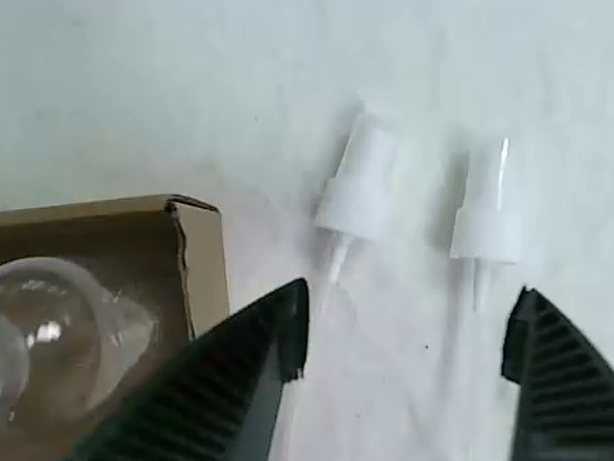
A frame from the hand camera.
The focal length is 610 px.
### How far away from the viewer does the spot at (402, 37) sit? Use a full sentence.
As far as I can tell, the spot at (402, 37) is 23.8 centimeters from the camera.

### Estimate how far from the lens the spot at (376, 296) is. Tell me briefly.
The depth of the spot at (376, 296) is 22.5 centimeters.

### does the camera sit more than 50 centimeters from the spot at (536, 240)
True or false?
False

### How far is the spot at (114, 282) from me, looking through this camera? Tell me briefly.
The spot at (114, 282) sits 23.9 centimeters from the camera.

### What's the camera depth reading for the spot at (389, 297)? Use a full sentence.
As far as I can tell, the spot at (389, 297) is 22.4 centimeters from the camera.

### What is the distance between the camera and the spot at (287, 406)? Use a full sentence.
The picture puts the spot at (287, 406) at a depth of 22.6 centimeters.

